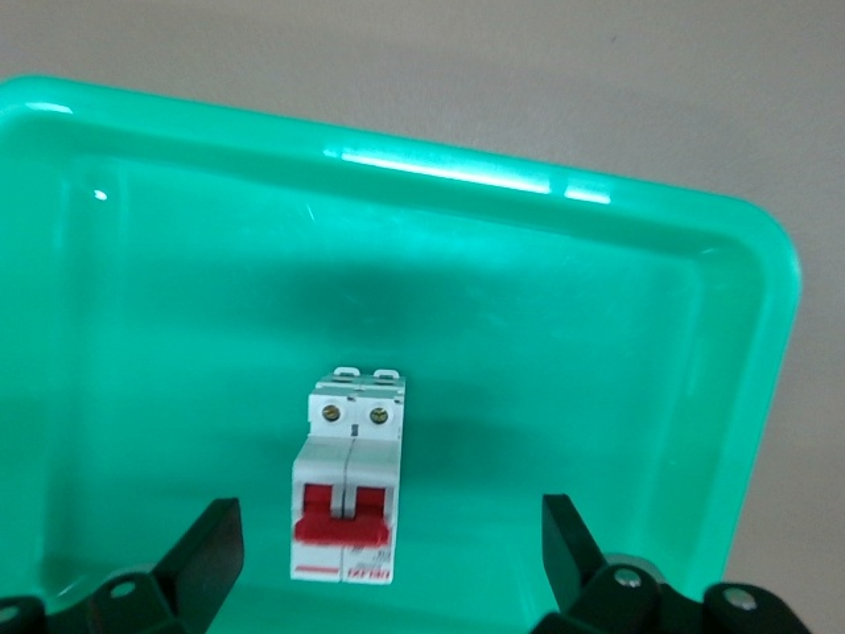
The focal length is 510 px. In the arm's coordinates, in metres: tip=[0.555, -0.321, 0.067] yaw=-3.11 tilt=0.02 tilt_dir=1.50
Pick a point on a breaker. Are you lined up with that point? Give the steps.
Breaker: at (345, 505)
Going straight down, the gripper lands at: (393, 490)
Error right in the image ≈ -0.016 m
Error up in the image ≈ -0.003 m
Image right, in the arm's axes = (cos(yaw), sin(yaw)) = (cos(-3.11), sin(-3.11)) = (-1.000, -0.032)
Image up, in the arm's axes = (-sin(yaw), cos(yaw)) = (0.032, -1.000)
Move = error right · image right + error up · image up = -0.016 · (-1.000, -0.032) + (-0.003) · (0.032, -1.000) = (0.016, 0.004) m
Goal = tip + move = (0.555, -0.321) + (0.016, 0.004) = (0.571, -0.317) m
Distance to move = √(0.016² + 0.004²) = 0.016 m
Lined up (within 0.02 m)? 0.016 < 0.02, so yes
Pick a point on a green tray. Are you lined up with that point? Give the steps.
Green tray: at (585, 326)
Going straight down, the gripper lands at: (393, 490)
Error right in the image ≈ 0.083 m
Error up in the image ≈ 0.045 m
Image right, in the arm's axes = (cos(yaw), sin(yaw)) = (cos(-3.11), sin(-3.11)) = (-1.000, -0.032)
Image up, in the arm's axes = (-sin(yaw), cos(yaw)) = (0.032, -1.000)
Move = error right · image right + error up · image up = 0.083 · (-1.000, -0.032) + 0.045 · (0.032, -1.000) = (-0.082, -0.048) m
Goal = tip + move = (0.555, -0.321) + (-0.082, -0.048) = (0.473, -0.369) m
Distance to move = √((-0.082)² + (-0.048)²) = 0.095 m
Lined up (within 0.02 m)? 0.095 ≥ 0.02, so no
